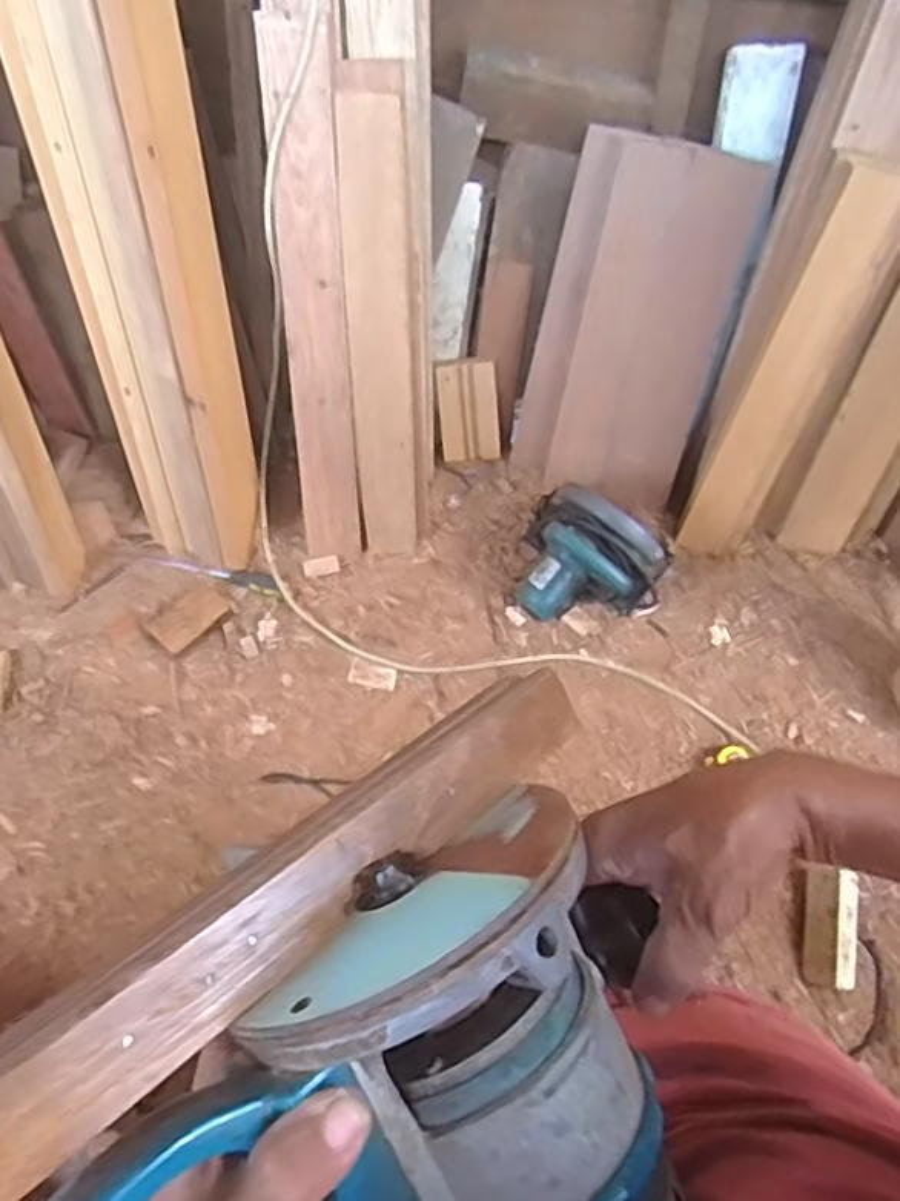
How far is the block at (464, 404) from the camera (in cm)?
162.1
